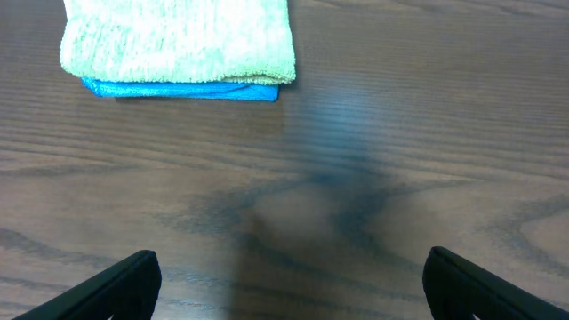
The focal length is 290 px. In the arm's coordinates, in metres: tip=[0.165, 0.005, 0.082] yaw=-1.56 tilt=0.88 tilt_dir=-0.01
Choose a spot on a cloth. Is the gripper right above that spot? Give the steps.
Cloth: pixel (188, 41)
Where the gripper would land: (280, 276)
Gap right in the image: about -0.070 m
Gap up in the image: about 0.156 m
Image right, in the arm's axes = (cos(yaw), sin(yaw)) = (cos(-1.56), sin(-1.56)) = (0.011, -1.000)
Image up, in the arm's axes = (-sin(yaw), cos(yaw)) = (1.000, 0.011)
Move = gap right * image right + gap up * image up = -0.070 * (0.011, -1.000) + 0.156 * (1.000, 0.011) = (0.155, 0.072) m
Target = tip + move = (0.165, 0.005) + (0.155, 0.072) = (0.320, 0.077) m
Distance to move = sqrt(0.155^2 + 0.072^2) = 0.171 m
Lined up (within 0.02 m)? 0.171 >= 0.02, so no
